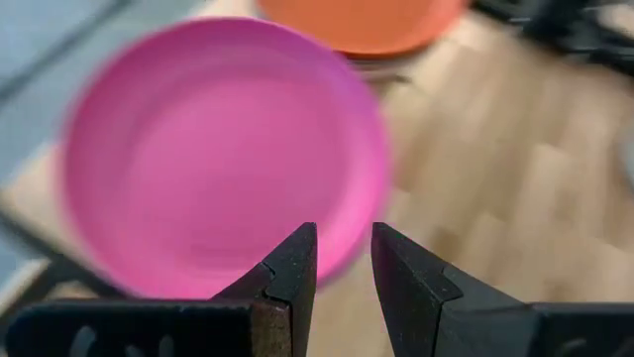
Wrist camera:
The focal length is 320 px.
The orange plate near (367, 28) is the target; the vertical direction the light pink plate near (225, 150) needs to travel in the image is up.
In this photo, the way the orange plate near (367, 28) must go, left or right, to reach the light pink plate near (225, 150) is left.
